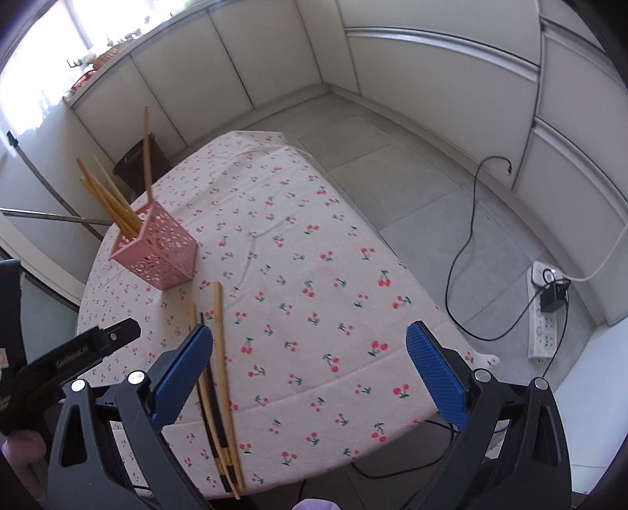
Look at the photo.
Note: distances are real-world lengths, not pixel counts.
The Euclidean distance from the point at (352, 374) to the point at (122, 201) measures 34.5 centimetres.
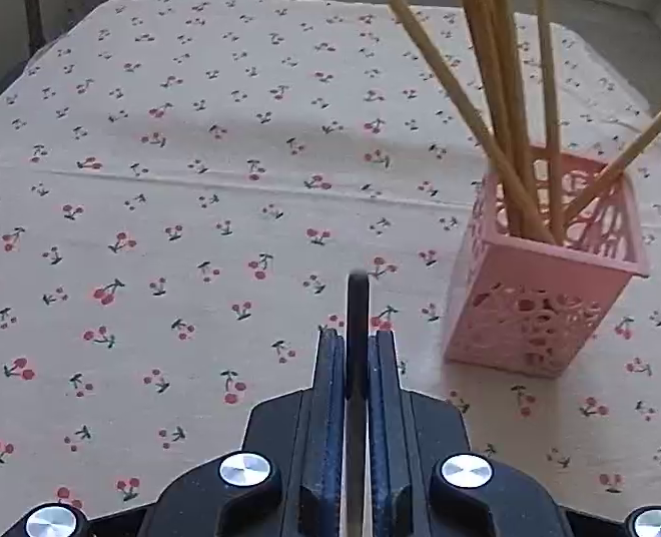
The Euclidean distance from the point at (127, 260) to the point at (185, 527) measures 28.8 centimetres.
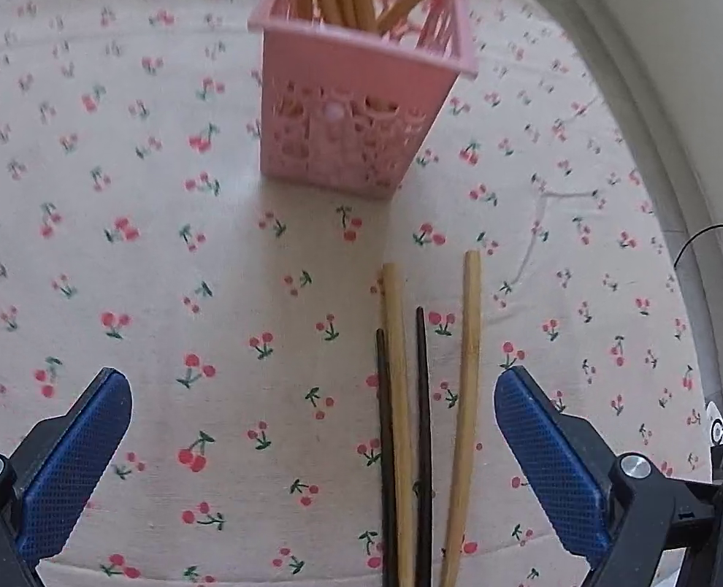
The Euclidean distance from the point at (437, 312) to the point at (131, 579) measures 18.7 centimetres.
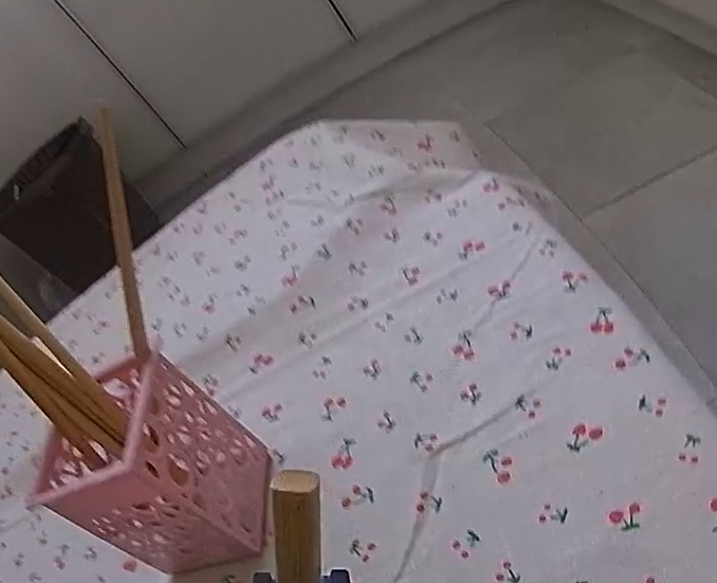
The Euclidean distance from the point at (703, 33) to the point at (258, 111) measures 83.4 centimetres.
